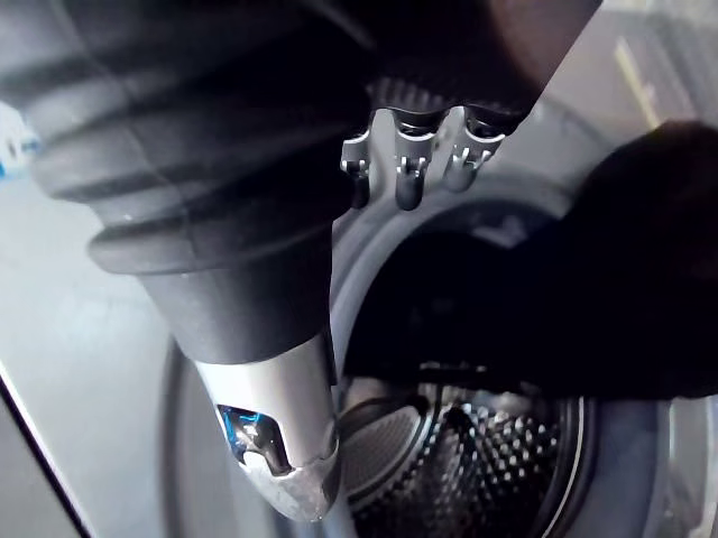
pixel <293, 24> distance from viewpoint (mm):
45
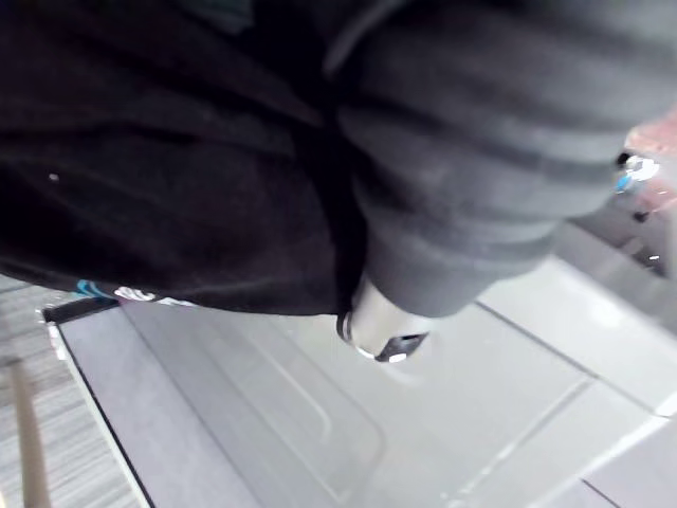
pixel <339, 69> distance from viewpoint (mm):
76
